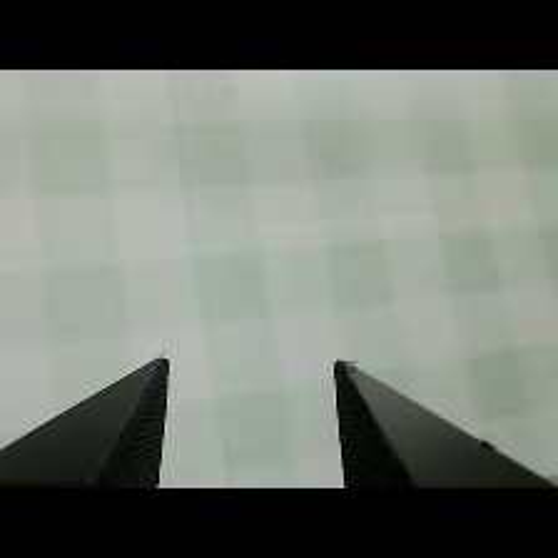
Prompt: The point at <384, 143> from the point at <317, 148>, distance? Answer in centimeters.
Response: 4.6 centimeters

Prompt: The point at <262, 183> — depth? Answer in centimeters.
Response: 34.6 centimeters

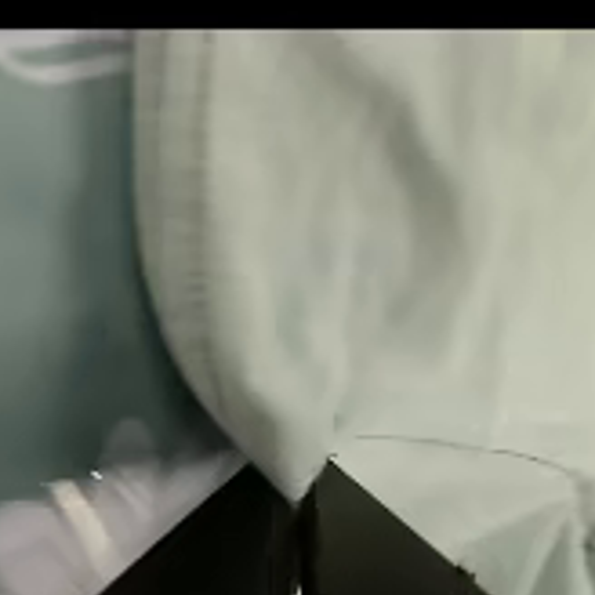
Prompt: The point at <52, 273> from the point at <161, 139>, distance? Answer in centimeters.
Response: 2.6 centimeters

Prompt: The point at <85, 128> — depth? Answer in centimeters.
Response: 12.7 centimeters

